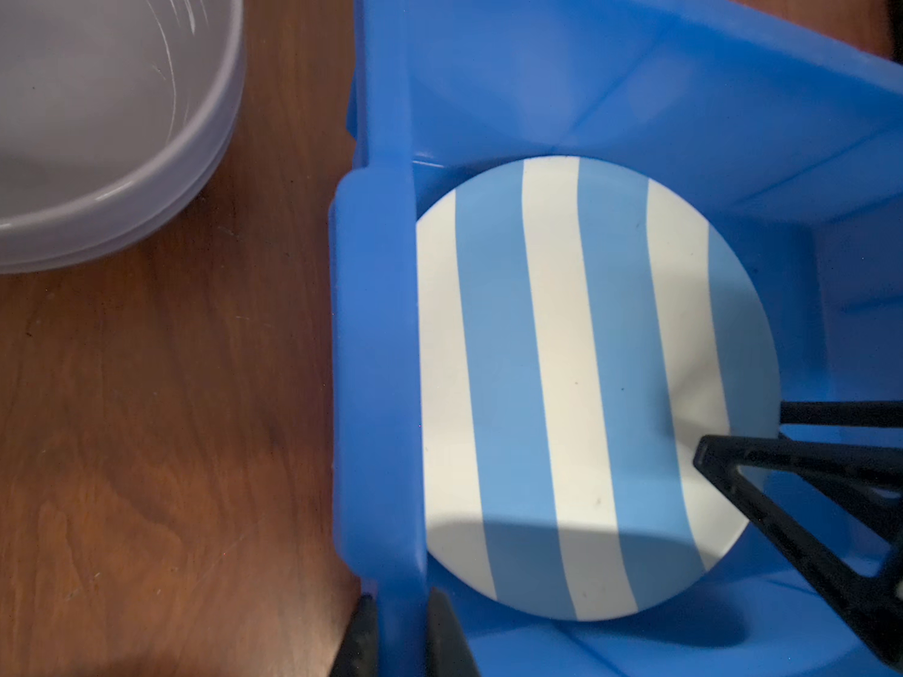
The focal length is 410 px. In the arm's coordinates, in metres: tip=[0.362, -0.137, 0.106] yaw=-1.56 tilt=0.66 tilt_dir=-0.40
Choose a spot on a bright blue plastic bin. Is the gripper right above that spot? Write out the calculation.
Bright blue plastic bin: at (832, 155)
Spot straight below the gripper: (400, 614)
Offset right in the picture ≈ 0.235 m
Offset up in the picture ≈ 0.168 m
Picture right, in the arm's axes = (cos(yaw), sin(yaw)) = (cos(-1.56), sin(-1.56)) = (0.011, -1.000)
Picture up, in the arm's axes = (-sin(yaw), cos(yaw)) = (1.000, 0.011)
Move = offset right × picture right + offset up × picture up = 0.235 × (0.011, -1.000) + 0.168 × (1.000, 0.011) = (0.171, -0.233) m
New position = tip + move = (0.362, -0.137) + (0.171, -0.233) = (0.533, -0.370) m
Distance to move = √(0.171² + (-0.233)²) = 0.289 m
Lined up (within 0.02 m)? 0.289 ≥ 0.02, so no
